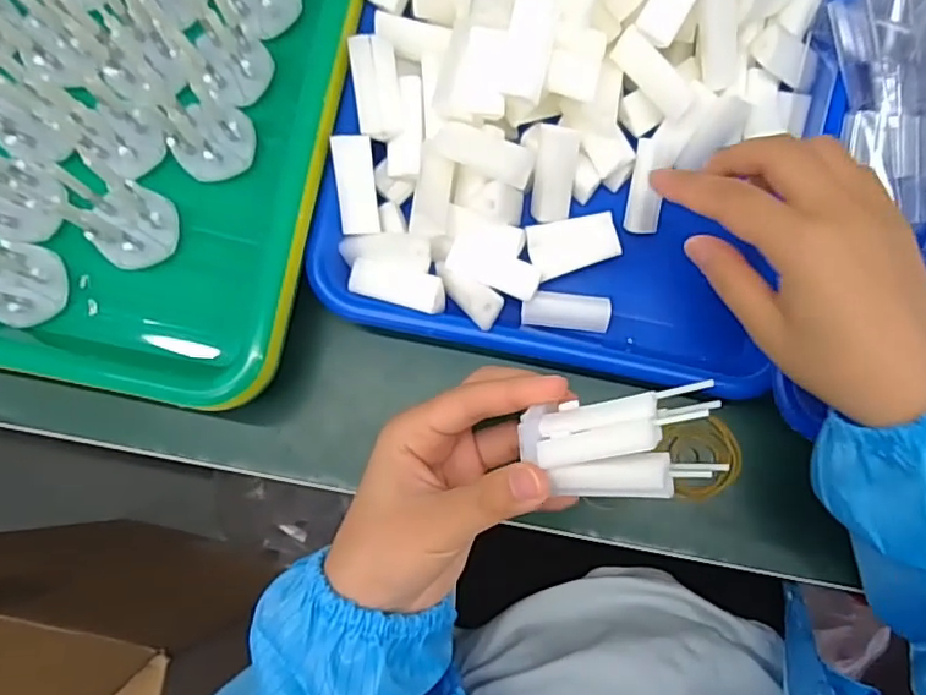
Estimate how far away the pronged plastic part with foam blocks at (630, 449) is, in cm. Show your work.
Edges: (518, 437), (720, 405)
Actual size ≈ 7.8 cm
Size in the image = sqrt((720 - 518)^2 + (437 - 405)^2) = 205 px
Focal length ≈ 690 px
Depth = focal length * actual size / size in the image = 690 * 7.8 / 205 = 26.3 cm
